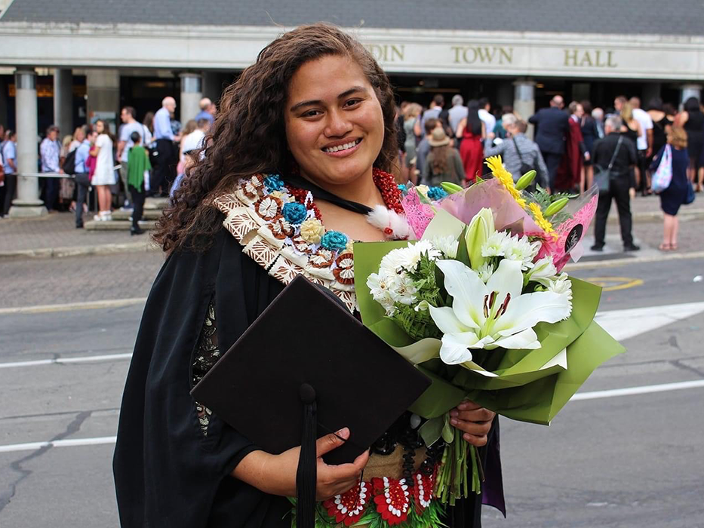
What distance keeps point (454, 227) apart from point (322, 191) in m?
0.47

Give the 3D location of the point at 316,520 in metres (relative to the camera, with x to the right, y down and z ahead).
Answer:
(-0.09, 0.64, 2.29)

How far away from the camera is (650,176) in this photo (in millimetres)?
18992

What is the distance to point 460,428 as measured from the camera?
225 centimetres

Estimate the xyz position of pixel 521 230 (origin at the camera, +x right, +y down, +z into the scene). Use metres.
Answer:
(0.41, -0.08, 2.23)

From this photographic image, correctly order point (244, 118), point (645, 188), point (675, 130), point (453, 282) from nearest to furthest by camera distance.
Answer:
1. point (453, 282)
2. point (244, 118)
3. point (675, 130)
4. point (645, 188)

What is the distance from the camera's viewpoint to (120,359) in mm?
7827

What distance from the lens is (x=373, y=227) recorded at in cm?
255

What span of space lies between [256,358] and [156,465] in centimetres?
39

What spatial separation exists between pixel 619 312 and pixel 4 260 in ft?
30.1

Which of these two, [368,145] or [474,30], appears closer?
[368,145]

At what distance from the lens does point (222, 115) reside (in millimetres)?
2581

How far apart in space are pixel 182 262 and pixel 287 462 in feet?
1.82

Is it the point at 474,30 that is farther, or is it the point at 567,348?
the point at 474,30

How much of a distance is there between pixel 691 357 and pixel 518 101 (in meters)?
13.7

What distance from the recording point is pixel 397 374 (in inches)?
80.7

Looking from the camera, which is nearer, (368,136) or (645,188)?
(368,136)

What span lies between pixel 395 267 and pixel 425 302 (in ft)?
0.37

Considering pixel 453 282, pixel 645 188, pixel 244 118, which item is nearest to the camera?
pixel 453 282

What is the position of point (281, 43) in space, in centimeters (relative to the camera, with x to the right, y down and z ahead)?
(-19, -58, 239)

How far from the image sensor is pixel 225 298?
2174 millimetres

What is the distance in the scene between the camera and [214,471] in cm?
214

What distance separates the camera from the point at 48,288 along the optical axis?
11.4m
